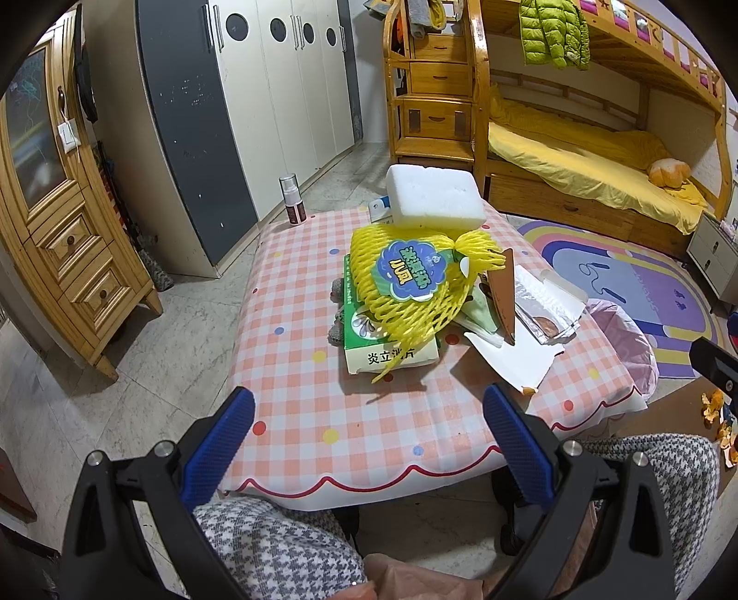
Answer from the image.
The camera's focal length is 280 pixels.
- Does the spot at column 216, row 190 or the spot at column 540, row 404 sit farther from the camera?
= spot at column 216, row 190
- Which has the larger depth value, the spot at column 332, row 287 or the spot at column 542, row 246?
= spot at column 542, row 246
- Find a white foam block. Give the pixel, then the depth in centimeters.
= column 434, row 196, 26.5 centimetres
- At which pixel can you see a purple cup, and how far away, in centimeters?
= Not visible.
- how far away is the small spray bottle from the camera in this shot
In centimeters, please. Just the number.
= 46.5
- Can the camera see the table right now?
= Yep.
